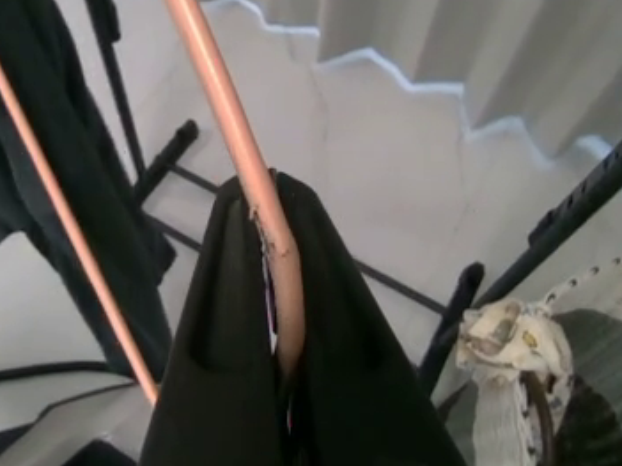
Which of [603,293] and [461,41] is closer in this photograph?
[603,293]

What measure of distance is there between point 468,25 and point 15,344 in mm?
1186

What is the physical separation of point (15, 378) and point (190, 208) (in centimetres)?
51.2

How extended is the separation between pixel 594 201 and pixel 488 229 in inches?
26.48

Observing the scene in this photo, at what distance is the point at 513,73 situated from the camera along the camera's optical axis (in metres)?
1.312

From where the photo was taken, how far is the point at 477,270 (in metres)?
1.254

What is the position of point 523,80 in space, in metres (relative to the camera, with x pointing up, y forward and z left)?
(0.335, 1.328, -0.454)

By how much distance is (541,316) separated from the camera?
0.674m

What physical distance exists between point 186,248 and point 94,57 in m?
0.635

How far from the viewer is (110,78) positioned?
0.949m

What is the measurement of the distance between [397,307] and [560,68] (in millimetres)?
608

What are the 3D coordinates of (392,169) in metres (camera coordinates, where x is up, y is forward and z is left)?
(0.150, 1.386, -0.181)

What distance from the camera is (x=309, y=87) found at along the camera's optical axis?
57.99 inches

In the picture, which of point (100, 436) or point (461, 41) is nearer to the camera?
point (100, 436)

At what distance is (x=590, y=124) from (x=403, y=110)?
400mm

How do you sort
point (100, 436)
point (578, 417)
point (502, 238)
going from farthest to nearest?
point (502, 238)
point (578, 417)
point (100, 436)

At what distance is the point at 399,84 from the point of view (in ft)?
4.912

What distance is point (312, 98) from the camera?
4.788 feet

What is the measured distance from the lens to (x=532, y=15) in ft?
3.882

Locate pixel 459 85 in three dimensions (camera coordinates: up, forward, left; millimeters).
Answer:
(364, 1475, -356)

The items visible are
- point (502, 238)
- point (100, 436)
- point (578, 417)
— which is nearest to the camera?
point (100, 436)

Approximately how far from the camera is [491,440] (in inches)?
29.41
